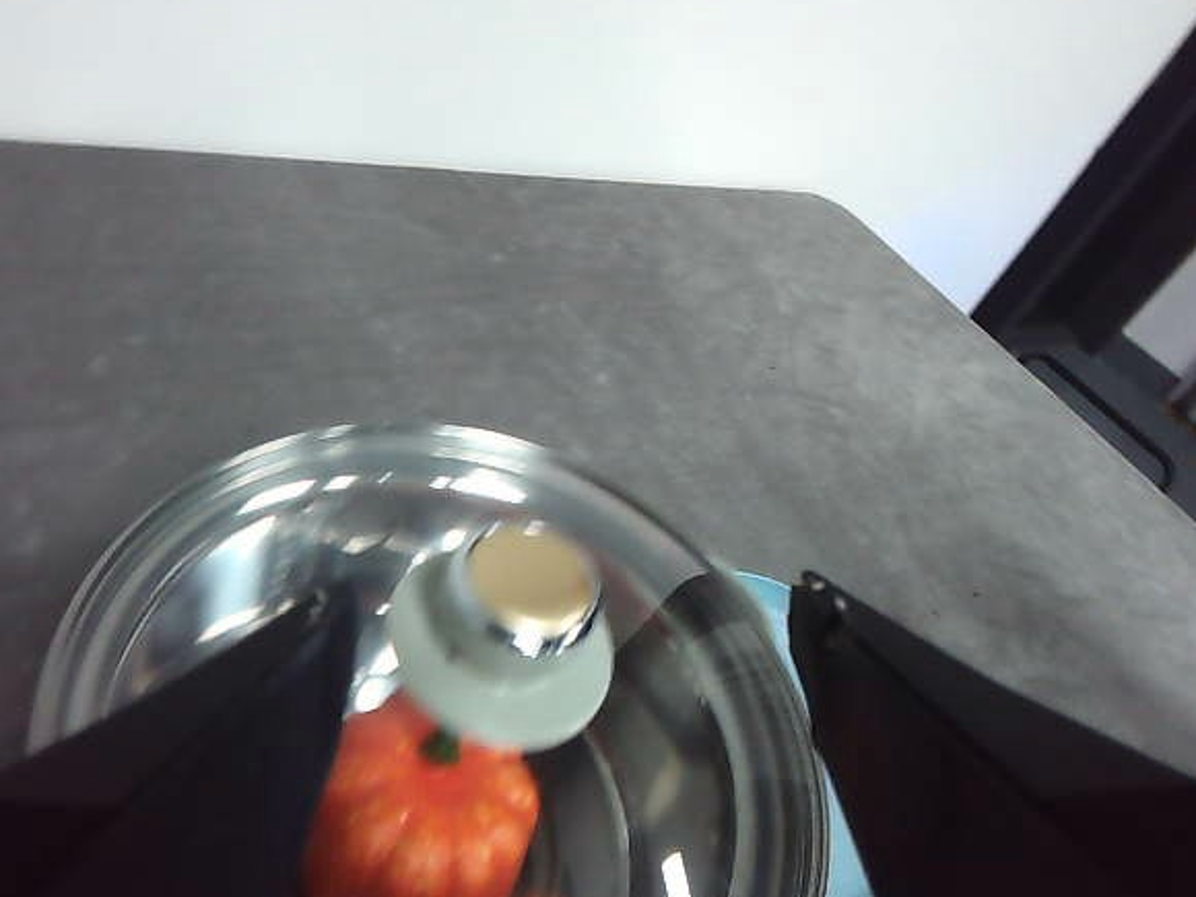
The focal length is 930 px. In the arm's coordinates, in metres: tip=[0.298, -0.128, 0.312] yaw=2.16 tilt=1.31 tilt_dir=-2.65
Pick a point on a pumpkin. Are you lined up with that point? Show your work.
Pumpkin: pixel (419, 832)
Where the gripper would land if lowered vertically: below the image
Offset right in the image: about 0.014 m
Offset up in the image: about 0.077 m
Image right, in the arm's axes = (cos(yaw), sin(yaw)) = (cos(2.16), sin(2.16)) = (-0.556, 0.831)
Image up, in the arm's axes = (-sin(yaw), cos(yaw)) = (-0.831, -0.556)
Move = offset right * image right + offset up * image up = 0.014 * (-0.556, 0.831) + 0.077 * (-0.831, -0.556) = (-0.072, -0.031) m
New position = tip + move = (0.298, -0.128) + (-0.072, -0.031) = (0.226, -0.159) m
Length of the move = sqrt((-0.072)^2 + (-0.031)^2) = 0.078 m
Lined up (within 0.02 m)? 0.078 >= 0.02, so no
